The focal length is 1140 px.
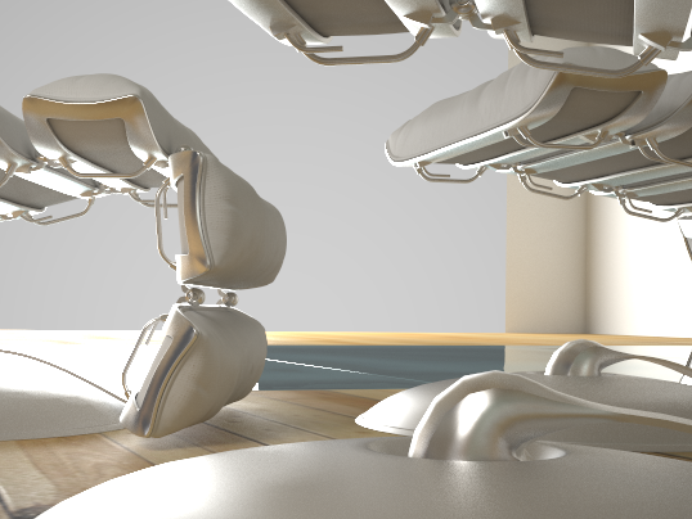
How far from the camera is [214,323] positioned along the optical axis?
4.16 ft

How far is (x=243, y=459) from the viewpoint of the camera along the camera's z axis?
0.64 m

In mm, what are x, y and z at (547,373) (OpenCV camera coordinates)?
(256, 146, 1470)

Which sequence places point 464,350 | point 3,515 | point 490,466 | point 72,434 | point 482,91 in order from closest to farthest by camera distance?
point 490,466 → point 3,515 → point 72,434 → point 482,91 → point 464,350

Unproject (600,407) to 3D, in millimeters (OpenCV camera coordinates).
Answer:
(136, 80, 619)

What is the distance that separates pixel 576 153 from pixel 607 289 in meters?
6.74

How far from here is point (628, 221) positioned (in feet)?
25.7

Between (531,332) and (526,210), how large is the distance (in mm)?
856

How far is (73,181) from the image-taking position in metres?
1.43

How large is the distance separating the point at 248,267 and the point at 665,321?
256 inches

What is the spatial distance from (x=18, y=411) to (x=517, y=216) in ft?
23.0

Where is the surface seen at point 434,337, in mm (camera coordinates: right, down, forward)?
(488, 435, 6381)

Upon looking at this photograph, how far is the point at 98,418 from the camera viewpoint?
1.31 metres

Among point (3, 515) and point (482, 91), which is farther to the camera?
point (482, 91)

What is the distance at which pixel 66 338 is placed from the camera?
5057 millimetres

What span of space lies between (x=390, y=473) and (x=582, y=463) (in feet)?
0.35

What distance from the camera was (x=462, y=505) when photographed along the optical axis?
20.1 inches

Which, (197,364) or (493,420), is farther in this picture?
(197,364)

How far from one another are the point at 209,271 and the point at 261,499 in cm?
61

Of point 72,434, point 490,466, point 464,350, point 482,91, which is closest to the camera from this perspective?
point 490,466

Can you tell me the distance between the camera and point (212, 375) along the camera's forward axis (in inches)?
45.4

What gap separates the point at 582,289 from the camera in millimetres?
8234

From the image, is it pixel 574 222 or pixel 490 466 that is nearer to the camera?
pixel 490 466
